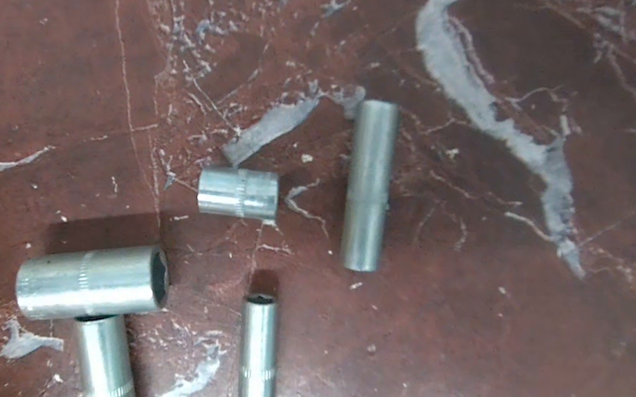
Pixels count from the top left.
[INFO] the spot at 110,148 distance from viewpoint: 155 mm.
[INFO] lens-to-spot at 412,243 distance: 162 mm.
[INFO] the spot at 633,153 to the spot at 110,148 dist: 159 mm.
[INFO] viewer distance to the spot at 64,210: 156 mm.
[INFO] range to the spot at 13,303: 158 mm.
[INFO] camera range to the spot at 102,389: 147 mm.
